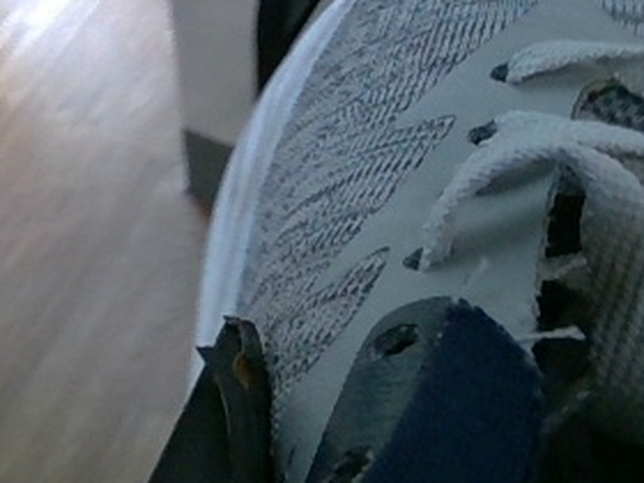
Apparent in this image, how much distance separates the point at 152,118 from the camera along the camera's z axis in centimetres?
101.9

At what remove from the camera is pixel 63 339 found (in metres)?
0.862

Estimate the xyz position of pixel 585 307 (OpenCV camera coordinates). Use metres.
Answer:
(0.026, 0.006, 0.098)

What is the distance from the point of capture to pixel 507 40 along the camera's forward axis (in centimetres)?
12.6

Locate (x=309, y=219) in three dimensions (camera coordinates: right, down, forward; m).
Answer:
(-0.002, -0.003, 0.112)

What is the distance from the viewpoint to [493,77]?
120mm

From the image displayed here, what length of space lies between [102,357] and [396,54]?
767 millimetres

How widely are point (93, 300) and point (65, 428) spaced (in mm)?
133

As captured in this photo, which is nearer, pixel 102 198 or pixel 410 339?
pixel 410 339

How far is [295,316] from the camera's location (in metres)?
0.098

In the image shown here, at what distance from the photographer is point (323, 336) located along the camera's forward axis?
3.62 inches

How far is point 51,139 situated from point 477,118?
943 mm

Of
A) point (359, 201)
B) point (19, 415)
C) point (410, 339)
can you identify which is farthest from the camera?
point (19, 415)

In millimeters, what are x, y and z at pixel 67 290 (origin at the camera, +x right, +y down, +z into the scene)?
(-251, 50, 892)

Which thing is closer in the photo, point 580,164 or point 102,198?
point 580,164

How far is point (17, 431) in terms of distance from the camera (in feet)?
2.650

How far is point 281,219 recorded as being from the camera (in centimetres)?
11.6

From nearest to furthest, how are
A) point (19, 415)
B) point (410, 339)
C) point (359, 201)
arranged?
1. point (410, 339)
2. point (359, 201)
3. point (19, 415)

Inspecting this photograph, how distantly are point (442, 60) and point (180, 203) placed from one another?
2.785ft

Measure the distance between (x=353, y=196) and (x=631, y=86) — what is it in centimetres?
3.5

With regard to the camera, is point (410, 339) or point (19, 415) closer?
point (410, 339)

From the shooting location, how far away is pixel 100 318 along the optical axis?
87.8 centimetres
